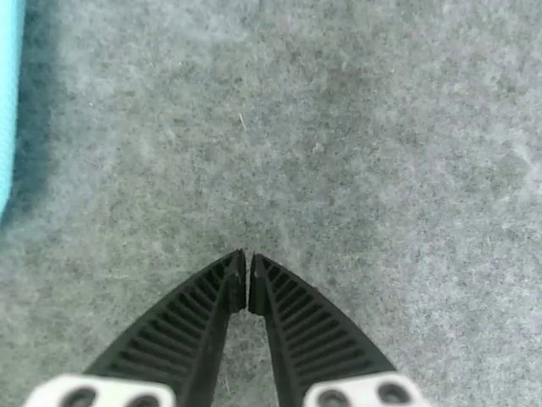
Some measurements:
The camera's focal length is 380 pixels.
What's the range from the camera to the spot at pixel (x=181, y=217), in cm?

12.5 centimeters or so.

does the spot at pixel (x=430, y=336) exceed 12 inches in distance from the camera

No

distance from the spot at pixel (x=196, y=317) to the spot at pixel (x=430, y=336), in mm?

94 millimeters

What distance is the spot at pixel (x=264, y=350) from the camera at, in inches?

Depth: 5.1 inches.

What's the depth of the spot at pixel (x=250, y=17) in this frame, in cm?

Roughly 13.4 centimeters.

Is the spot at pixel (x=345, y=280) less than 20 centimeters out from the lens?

Yes

